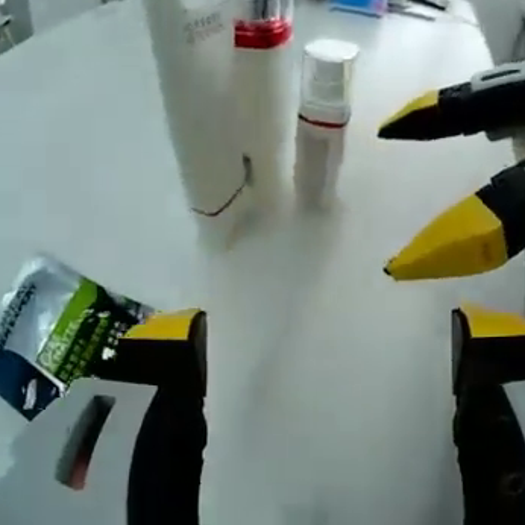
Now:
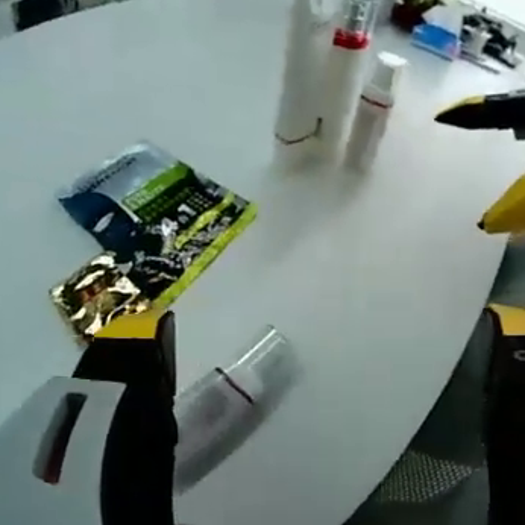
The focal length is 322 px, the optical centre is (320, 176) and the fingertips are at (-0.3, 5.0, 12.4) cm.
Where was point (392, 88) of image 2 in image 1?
[345, 94]
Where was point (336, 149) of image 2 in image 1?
[279, 191]
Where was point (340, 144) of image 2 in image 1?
[284, 184]
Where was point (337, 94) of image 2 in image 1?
[261, 119]
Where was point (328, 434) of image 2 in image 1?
out of view
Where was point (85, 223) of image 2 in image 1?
[14, 401]
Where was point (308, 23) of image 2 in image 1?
[181, 25]
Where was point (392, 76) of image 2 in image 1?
[342, 77]
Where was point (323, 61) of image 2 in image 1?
[226, 78]
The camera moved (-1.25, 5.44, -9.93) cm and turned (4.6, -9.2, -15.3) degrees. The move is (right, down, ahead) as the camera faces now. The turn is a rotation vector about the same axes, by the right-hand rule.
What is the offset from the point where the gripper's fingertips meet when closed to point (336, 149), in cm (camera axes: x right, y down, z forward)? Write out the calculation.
In image 1: (279, 191)
Lens distortion: small
Corrected for the turn = (279, 191) rotated by (-4.6, 9.2, 15.3) degrees = (324, 212)
Disparity in y = 212 - 149 = 63 px
Pixels from centre = 212 - 176 = 36 px
Depth = (focal length · move down - pixels from centre · move ahead) / disparity = (322 · 5.44 - 36 · (-9.93)) / 63 = (1751.68 - (-357.48)) / 63 = 2109.16 / 63 = 33.5 cm
Right of the camera = (x - centre x) · depth / focal length = (336 - 320) · 33.5 / 322 = 1.7 cm
Down from the camera = (y - centre y) · depth / focal length = (149 - 176) · 33.5 / 322 = -2.8 cm
From the fingertips = (right, down, depth) - fingertips = (1.7, -2.8, 33.5) - (-0.3, 5.0, 12.4) = (2.0, -7.8, 21.1) cm
Between the fingers? no
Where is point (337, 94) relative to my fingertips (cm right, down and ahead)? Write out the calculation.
In image 1: (261, 119)
Lens distortion: small
Corrected for the turn = (261, 119) rotated by (-4.6, 9.2, 15.3) degrees = (326, 139)
Disparity in y = 139 - 94 = 45 px
Pixels from centre = 139 - 176 = -37 px
Depth = (focal length · move down - pixels from centre · move ahead) / disparity = (322 · 5.44 - (-37) · (-9.93)) / 45 = (1751.68 - 367.41) / 45 = 1384.27 / 45 = 30.8 cm
Right of the camera ≈ 1.7 cm
Down from the camera ≈ -8.0 cm
From the fingertips = (right, down, depth) - fingertips = (1.7, -8.0, 30.8) - (-0.3, 5.0, 12.4) = (2.0, -13.0, 18.4) cm
Between the fingers? no
